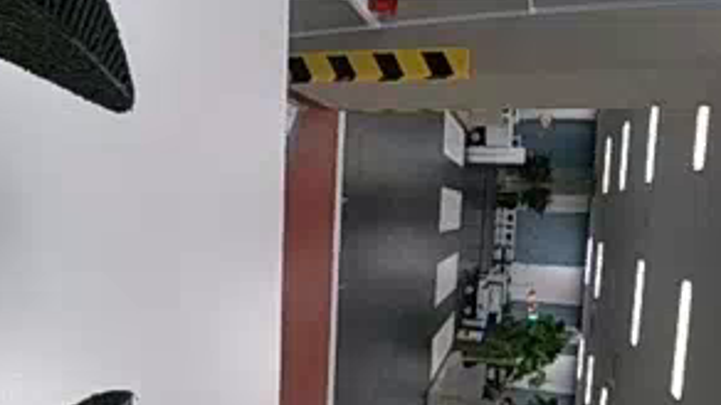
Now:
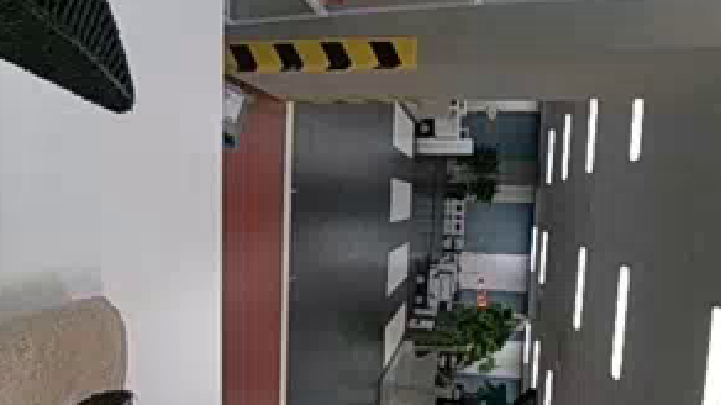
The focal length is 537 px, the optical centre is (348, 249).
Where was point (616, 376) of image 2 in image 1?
[676, 395]
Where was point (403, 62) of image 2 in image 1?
[455, 72]
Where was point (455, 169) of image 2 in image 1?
[506, 178]
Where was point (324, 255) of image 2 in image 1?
[374, 263]
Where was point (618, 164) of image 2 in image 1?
[680, 174]
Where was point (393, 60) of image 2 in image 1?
[445, 70]
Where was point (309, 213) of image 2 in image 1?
[359, 221]
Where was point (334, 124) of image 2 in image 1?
[385, 134]
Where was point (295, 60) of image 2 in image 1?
[348, 71]
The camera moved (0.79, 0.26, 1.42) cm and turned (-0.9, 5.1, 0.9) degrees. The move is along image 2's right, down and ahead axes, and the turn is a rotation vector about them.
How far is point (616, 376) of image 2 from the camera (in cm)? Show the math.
Same point in image 1: (676, 395)
Lens distortion: small
Corrected for the turn = (676, 395) rotated by (0.9, -5.1, -0.9) degrees = (615, 375)
Shift in x = 615 - 616 = -1 px, too small to triangulate
Estimated depth: about 595.1 cm
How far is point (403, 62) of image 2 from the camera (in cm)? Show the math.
Same point in image 1: (455, 72)
Lens distortion: small
Corrected for the turn = (455, 72) rotated by (0.9, -5.1, -0.9) degrees = (404, 64)
Shift in y = 64 - 62 = 2 px, too small to triangulate
Estimated depth: about 196.2 cm
